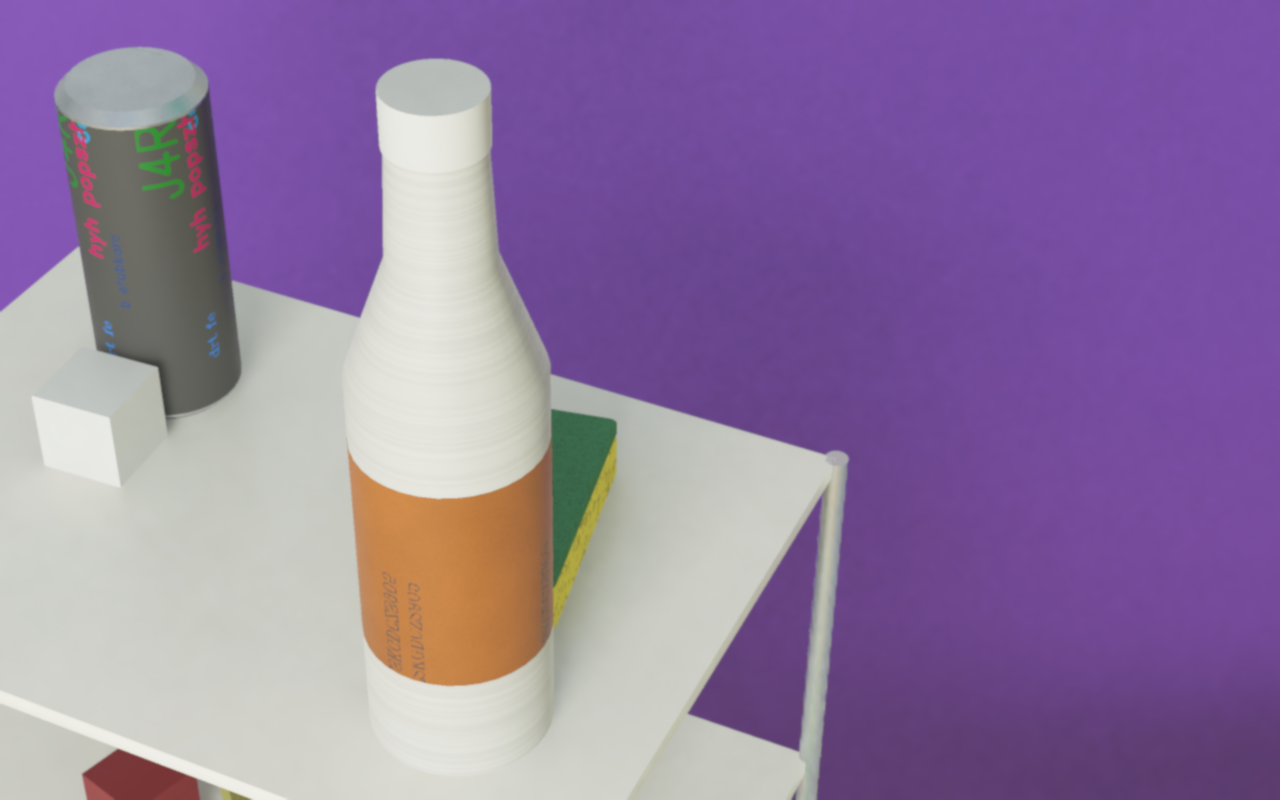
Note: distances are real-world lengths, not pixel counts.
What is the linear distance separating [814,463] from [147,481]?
24.5cm

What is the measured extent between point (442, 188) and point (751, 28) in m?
0.71

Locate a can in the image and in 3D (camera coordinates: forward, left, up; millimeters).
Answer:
[152,220], at (782, 172, 63)

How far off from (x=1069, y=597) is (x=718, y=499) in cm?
81.2

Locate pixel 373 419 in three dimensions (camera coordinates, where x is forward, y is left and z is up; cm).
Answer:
(62.2, 7.5, -0.5)

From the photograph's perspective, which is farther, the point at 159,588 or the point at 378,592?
the point at 159,588

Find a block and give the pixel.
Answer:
(100, 416)

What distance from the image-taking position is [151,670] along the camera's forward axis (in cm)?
73.6

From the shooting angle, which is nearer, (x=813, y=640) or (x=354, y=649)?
(x=354, y=649)

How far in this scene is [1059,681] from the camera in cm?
161.9

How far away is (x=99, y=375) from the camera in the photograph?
0.81 metres

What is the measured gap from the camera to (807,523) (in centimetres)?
150.1

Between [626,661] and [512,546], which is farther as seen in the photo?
[626,661]

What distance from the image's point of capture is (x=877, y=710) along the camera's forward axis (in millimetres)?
1620

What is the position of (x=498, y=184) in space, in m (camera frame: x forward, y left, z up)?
(1.313, 0.084, 0.127)

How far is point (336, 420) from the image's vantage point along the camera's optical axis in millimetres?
842

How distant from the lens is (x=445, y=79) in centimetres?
58.6

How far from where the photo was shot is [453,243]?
596 mm

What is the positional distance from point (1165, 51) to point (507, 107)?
0.39m
